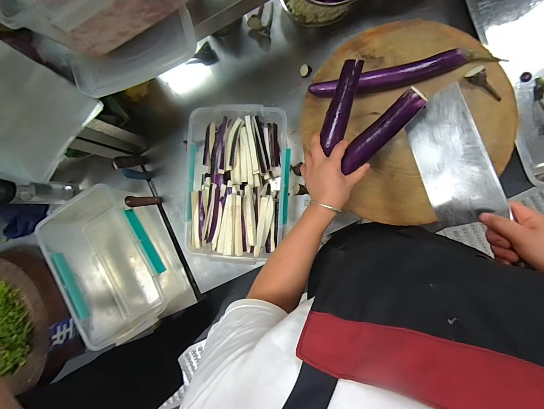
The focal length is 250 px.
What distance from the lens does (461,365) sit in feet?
0.579

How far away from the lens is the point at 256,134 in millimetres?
624

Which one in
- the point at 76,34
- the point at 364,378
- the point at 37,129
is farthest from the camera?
the point at 37,129

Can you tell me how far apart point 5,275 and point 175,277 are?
0.478m

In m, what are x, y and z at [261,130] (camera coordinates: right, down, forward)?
(-0.026, -0.191, 0.632)

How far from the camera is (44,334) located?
0.749 metres

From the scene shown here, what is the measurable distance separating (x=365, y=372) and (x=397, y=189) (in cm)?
47.3

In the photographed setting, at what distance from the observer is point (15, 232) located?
0.800m

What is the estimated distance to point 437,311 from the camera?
21.1cm

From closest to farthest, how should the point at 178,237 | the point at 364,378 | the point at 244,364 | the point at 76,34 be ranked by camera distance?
the point at 364,378
the point at 244,364
the point at 76,34
the point at 178,237

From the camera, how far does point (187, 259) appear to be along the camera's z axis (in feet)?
2.500

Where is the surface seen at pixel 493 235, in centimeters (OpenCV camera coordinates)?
(34.6, 4.7, 37.8)

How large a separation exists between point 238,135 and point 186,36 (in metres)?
0.259

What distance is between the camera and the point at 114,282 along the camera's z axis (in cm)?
77.9

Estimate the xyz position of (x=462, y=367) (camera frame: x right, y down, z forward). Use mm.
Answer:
(136, 116, 176)

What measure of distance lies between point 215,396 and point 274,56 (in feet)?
2.551

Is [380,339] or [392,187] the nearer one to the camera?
[380,339]

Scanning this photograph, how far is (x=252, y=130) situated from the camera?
2.036ft

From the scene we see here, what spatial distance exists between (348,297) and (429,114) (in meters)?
0.373

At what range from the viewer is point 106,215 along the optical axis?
2.487 feet

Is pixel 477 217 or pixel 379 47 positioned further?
pixel 379 47

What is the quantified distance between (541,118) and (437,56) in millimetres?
331

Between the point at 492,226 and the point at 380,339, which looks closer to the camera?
the point at 380,339
